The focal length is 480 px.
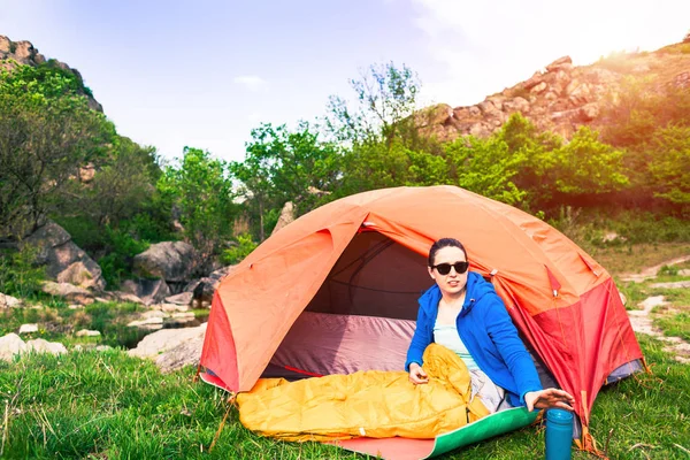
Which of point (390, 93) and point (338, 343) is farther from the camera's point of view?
point (390, 93)

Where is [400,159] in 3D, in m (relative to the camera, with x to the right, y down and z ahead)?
(2.31, -2.92, 19.80)

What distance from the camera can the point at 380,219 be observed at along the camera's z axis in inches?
160

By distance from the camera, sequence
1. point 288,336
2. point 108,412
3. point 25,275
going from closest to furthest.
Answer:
1. point 108,412
2. point 288,336
3. point 25,275

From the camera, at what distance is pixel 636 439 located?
3.14 m

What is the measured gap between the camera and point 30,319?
33.7ft

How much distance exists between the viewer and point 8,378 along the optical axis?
4008mm

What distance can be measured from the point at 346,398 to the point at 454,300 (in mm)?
1017

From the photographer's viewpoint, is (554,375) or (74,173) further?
(74,173)

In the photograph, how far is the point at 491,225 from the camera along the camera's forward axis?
4.05 m

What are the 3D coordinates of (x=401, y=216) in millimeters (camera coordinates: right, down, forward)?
(483, -112, 4062)

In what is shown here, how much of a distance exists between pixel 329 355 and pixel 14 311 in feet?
29.6

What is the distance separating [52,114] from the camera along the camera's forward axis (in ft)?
58.2

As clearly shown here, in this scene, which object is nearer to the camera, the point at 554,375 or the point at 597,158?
the point at 554,375

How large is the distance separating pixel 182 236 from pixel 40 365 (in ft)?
74.3

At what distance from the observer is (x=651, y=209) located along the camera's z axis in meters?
25.9

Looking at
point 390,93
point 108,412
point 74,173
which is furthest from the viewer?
point 390,93

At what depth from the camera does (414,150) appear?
74.7 feet

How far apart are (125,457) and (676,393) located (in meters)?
4.11

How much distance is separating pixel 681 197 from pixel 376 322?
24.5 metres

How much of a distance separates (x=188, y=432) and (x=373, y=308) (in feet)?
9.34

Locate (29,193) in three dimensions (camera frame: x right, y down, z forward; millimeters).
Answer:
(-10252, -1176, 15555)

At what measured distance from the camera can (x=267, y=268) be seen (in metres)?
4.29
